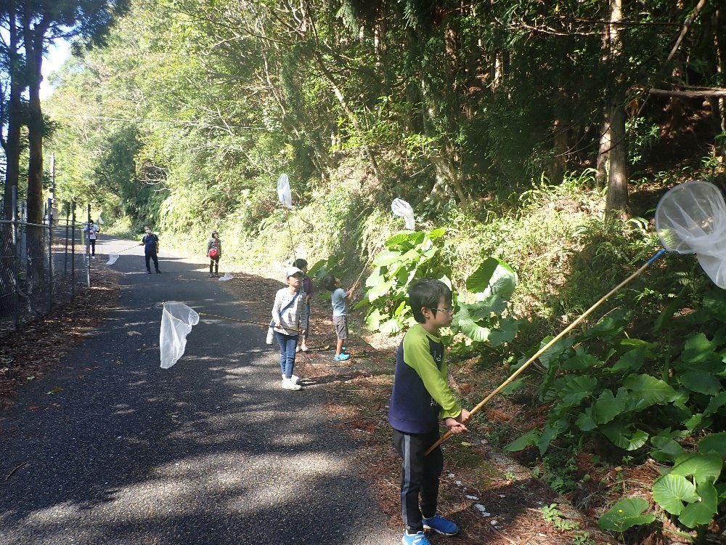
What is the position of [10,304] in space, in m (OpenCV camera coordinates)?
(-6.46, 0.59, 9.60)

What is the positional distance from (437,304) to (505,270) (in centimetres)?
324

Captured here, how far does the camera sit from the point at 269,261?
19.0 metres

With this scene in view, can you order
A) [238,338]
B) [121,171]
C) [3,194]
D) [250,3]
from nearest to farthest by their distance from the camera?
[238,338] → [3,194] → [250,3] → [121,171]

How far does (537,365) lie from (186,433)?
370 centimetres

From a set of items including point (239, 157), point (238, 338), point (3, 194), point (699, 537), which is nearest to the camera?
point (699, 537)

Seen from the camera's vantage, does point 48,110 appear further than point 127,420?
Yes

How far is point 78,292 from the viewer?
1330 centimetres

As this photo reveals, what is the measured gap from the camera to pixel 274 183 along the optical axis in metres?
21.6

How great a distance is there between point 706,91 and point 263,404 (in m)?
5.40

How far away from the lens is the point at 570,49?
6094 millimetres

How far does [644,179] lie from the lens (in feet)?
25.6

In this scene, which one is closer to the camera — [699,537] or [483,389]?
[699,537]

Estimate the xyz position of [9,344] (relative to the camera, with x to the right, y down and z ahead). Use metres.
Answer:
(-5.20, 1.05, 7.71)

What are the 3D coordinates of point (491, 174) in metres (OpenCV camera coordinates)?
(2.36, -1.81, 9.65)

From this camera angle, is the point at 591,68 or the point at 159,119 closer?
the point at 591,68

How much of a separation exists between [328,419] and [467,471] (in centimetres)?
163

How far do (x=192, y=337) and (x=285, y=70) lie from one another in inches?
348

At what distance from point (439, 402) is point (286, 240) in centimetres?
1561

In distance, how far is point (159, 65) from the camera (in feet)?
78.4

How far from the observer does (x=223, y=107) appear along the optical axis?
22312mm

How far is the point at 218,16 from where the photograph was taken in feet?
53.9

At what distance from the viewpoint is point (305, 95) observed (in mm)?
15219
